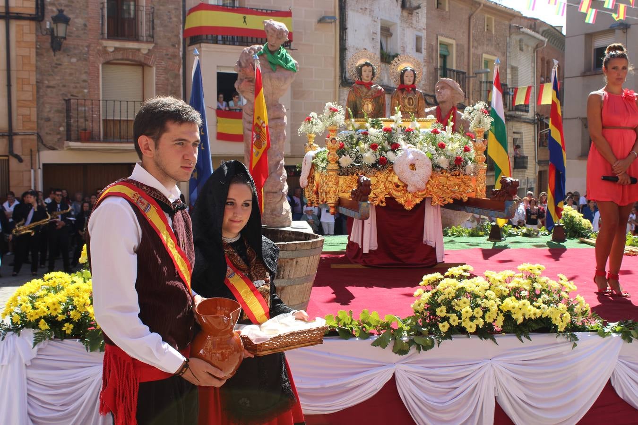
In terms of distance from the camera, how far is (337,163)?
761 centimetres

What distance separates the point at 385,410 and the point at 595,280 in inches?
107

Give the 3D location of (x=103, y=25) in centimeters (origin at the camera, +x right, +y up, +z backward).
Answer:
(-589, 512, -1761)

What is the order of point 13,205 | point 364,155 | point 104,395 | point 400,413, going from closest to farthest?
point 104,395 < point 400,413 < point 364,155 < point 13,205

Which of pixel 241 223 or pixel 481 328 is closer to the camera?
pixel 241 223

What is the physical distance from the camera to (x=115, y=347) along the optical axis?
2.38 m

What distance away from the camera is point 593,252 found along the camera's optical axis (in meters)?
8.68

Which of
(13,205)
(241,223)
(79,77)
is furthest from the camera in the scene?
(79,77)

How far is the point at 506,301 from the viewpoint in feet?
13.3

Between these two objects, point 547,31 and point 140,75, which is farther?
point 547,31

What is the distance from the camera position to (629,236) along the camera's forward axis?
951cm

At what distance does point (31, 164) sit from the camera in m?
16.8

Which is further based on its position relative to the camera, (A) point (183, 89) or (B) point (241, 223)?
(A) point (183, 89)

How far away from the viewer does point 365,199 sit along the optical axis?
6688 mm

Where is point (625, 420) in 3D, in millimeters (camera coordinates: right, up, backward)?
(1986, -1352, -4168)

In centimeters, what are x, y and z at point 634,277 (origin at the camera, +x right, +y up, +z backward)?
(332, -68, -677)

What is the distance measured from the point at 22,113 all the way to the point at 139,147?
1614 cm

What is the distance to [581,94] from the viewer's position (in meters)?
23.3

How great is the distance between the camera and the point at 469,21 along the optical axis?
2611 centimetres

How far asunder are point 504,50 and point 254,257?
1092 inches

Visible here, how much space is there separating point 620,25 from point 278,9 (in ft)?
37.6

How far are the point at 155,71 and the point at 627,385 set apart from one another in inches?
641

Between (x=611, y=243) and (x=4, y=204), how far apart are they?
40.9 ft
